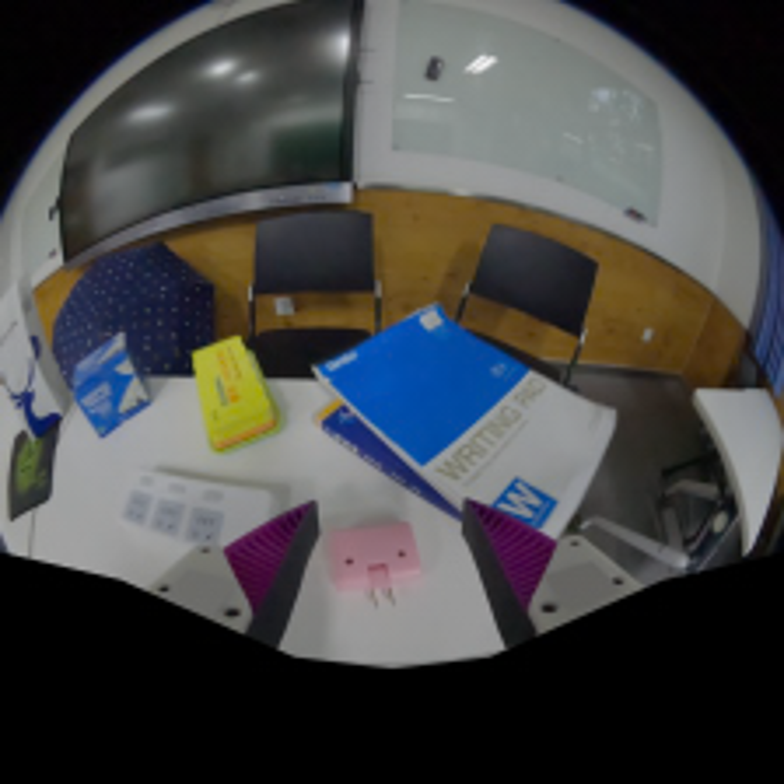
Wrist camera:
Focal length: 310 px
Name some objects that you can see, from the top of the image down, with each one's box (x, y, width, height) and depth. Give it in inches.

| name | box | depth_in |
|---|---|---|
| black chair | [248, 210, 134, 168] | 37.0 |
| black chair | [455, 224, 143, 161] | 37.1 |
| blue and white book | [315, 304, 301, 235] | 12.6 |
| yellow box | [192, 336, 88, 116] | 11.5 |
| dark blue book | [318, 399, 144, 123] | 12.4 |
| white power strip | [119, 469, 157, 77] | 8.2 |
| pink plug adapter | [326, 522, 94, 84] | 8.2 |

